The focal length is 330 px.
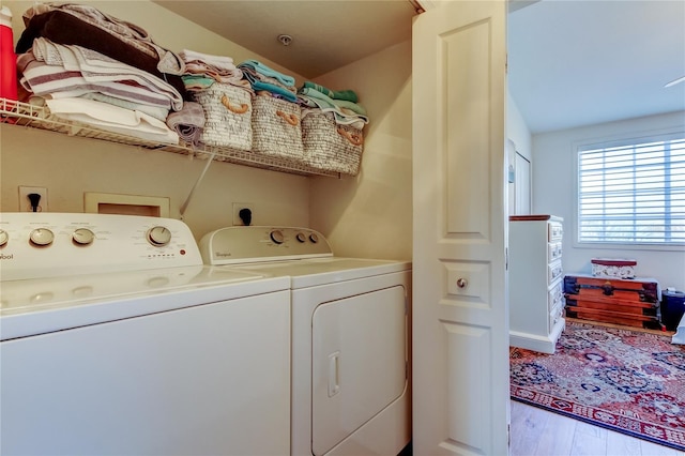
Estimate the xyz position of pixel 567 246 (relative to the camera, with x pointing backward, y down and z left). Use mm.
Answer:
(-4477, 257, -3091)

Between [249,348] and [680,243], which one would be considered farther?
[680,243]

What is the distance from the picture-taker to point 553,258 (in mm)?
3027

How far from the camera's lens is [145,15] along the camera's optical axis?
1338mm

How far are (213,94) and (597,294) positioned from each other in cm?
436

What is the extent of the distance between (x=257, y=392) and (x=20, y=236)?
0.78 meters

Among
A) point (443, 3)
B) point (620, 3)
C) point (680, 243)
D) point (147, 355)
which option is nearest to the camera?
point (147, 355)

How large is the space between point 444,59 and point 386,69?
0.48 m

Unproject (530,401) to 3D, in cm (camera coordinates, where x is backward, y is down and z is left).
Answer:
(-198, 106, -114)

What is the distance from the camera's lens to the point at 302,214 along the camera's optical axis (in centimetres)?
205

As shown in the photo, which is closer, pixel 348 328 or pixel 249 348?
pixel 249 348

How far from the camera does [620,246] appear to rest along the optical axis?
4145mm

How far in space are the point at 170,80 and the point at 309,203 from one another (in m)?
1.10

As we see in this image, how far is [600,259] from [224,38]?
4.61 meters

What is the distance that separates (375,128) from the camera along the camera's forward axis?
5.88ft

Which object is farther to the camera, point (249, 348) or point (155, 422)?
point (249, 348)

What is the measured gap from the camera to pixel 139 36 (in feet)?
3.48

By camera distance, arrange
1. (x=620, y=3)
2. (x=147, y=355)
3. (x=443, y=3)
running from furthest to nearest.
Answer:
(x=620, y=3) → (x=443, y=3) → (x=147, y=355)

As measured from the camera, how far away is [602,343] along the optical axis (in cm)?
298

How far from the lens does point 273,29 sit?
5.03ft

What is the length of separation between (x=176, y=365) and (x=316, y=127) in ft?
3.84

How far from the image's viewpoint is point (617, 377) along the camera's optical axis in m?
2.28

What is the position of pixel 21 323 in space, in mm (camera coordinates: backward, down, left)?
(-533, 157, 524)
